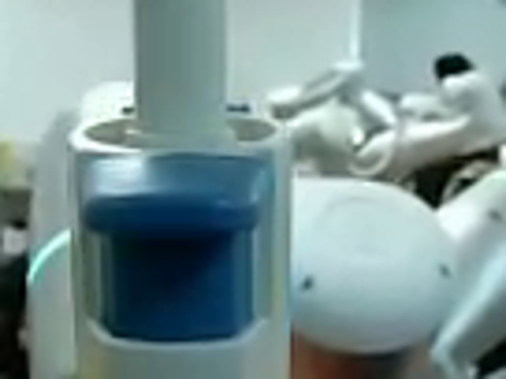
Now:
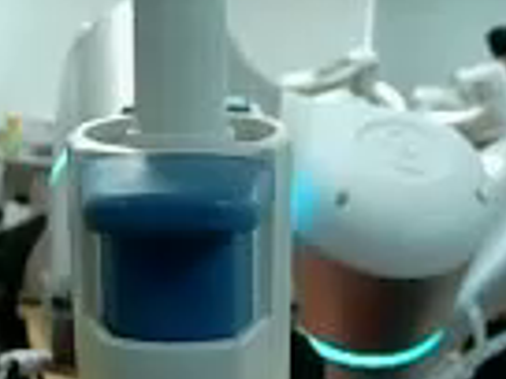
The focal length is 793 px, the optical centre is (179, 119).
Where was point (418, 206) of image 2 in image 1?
[382, 285]
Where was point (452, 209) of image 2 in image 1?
[414, 287]
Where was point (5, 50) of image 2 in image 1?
out of view
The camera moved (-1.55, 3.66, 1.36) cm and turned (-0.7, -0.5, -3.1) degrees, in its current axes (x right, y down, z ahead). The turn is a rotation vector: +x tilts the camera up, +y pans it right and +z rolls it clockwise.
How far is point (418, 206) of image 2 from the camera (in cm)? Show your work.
In image 1: (382, 285)
Lens distortion: too large to triangulate
Depth by eye ≈ 33.6 cm
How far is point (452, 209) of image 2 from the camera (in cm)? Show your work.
In image 1: (414, 287)
Lens distortion: too large to triangulate
Depth by eye ≈ 33.7 cm
